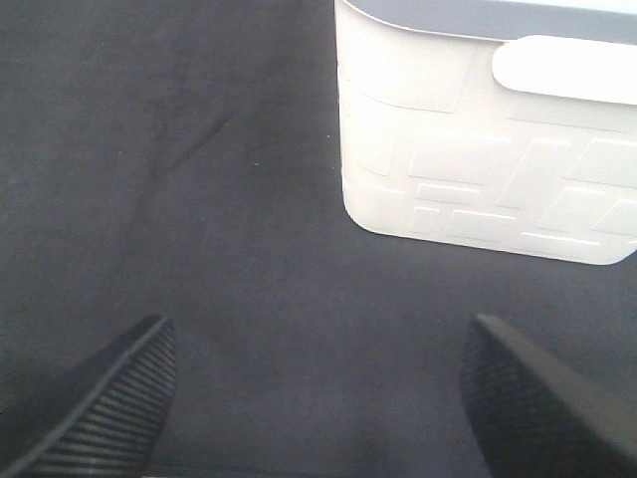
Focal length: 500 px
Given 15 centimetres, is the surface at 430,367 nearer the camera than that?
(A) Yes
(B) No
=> B
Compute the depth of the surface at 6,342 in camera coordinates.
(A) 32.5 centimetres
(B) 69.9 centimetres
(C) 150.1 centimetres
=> A
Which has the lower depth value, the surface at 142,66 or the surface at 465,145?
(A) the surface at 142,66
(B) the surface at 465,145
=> B
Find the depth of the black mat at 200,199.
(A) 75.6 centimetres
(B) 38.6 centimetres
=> B
